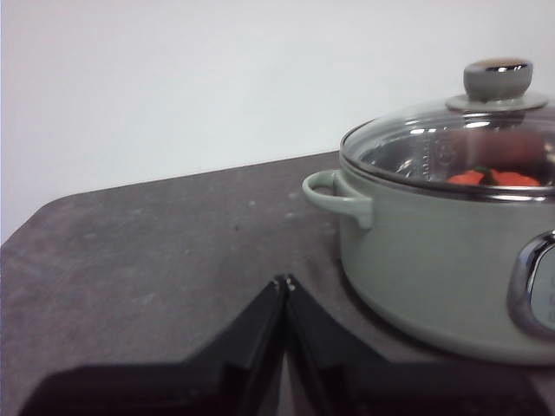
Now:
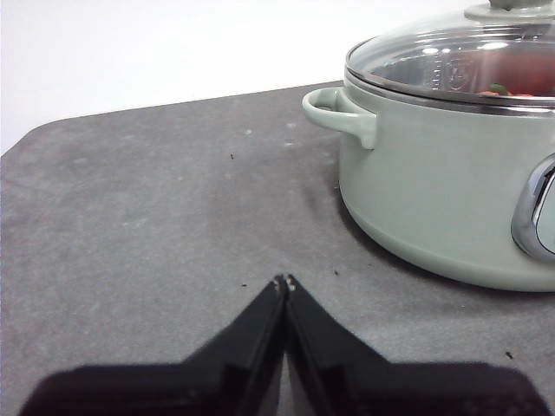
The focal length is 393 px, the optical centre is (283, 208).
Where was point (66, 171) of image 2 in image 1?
[76, 246]
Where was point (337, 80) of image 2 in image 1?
[337, 150]
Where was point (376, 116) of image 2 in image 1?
[371, 200]
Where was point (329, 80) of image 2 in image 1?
[329, 150]
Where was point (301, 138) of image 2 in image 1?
[302, 208]
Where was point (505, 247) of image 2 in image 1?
[503, 323]
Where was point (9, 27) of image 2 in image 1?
[27, 111]
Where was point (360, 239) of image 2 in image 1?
[364, 312]
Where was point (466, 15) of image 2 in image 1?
[446, 105]
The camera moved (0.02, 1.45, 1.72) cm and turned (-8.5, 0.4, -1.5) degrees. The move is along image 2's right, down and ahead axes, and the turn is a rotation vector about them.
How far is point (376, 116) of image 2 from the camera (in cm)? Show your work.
Same point in image 1: (371, 200)
Lens distortion: small
Corrected for the turn = (371, 200) rotated by (8.5, -0.4, 1.5) degrees = (370, 143)
Shift in y = 143 - 116 = 27 px
Pixels from centre = 143 - 208 = -65 px
Depth = (focal length · move down - pixels from centre · move ahead) / shift = (393 · 1.45 - (-65) · 1.72) / 27 = (569.85 - (-111.8)) / 27 = 681.65 / 27 = 25.2 cm
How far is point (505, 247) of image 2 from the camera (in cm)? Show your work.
Same point in image 1: (503, 323)
Lens distortion: small
Corrected for the turn = (503, 323) rotated by (8.5, -0.4, 1.5) degrees = (490, 267)
Shift in y = 267 - 247 = 20 px
Pixels from centre = 267 - 208 = 59 px
Depth = (focal length · move down - pixels from centre · move ahead) / shift = (393 · 1.45 - 59 · 1.72) / 20 = (569.85 - 101.48) / 20 = 468.37 / 20 = 23.4 cm
